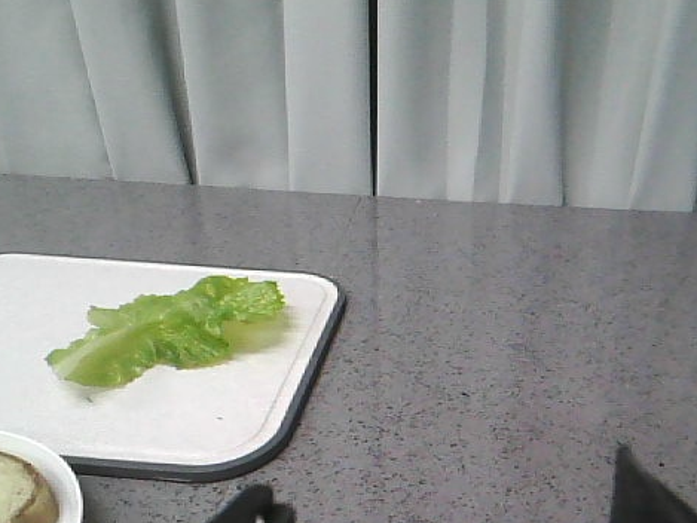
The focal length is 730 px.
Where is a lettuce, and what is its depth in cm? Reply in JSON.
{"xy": [176, 330], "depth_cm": 49.0}
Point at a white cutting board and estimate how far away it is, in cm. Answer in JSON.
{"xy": [189, 424], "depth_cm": 43.0}
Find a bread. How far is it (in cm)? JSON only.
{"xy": [11, 505], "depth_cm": 34.5}
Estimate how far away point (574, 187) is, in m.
0.79
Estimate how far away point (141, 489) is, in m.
0.39
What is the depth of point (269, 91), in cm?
76.2
